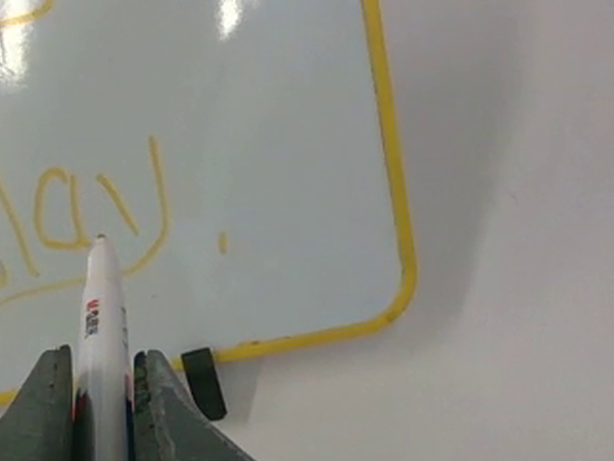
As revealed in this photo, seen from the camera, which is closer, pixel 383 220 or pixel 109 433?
pixel 109 433

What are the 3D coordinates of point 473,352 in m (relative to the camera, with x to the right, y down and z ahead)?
(0.071, 0.055, 0.390)

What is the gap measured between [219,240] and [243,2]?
0.309 ft

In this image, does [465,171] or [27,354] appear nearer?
[27,354]

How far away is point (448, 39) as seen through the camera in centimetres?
52.1

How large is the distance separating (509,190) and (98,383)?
0.346 metres

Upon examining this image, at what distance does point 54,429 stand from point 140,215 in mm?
244

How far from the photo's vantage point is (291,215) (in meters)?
0.348

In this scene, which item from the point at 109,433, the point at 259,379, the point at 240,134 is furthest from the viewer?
the point at 259,379

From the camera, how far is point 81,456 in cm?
11.1

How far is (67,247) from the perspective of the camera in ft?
1.101

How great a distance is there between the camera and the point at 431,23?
1.738 ft

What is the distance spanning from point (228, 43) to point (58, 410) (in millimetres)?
241

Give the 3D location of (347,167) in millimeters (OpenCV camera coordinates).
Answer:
(14, -25, 346)

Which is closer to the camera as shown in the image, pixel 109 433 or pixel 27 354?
pixel 109 433

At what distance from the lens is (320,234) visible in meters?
0.351

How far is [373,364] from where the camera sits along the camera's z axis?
0.387 m

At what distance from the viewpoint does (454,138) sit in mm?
472

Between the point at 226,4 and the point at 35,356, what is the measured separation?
16.7 centimetres

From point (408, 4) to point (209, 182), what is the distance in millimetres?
256

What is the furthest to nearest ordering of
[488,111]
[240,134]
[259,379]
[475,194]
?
1. [488,111]
2. [475,194]
3. [259,379]
4. [240,134]

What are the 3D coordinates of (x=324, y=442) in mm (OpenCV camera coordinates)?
(6, 92, 365)

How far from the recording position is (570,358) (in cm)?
38.8
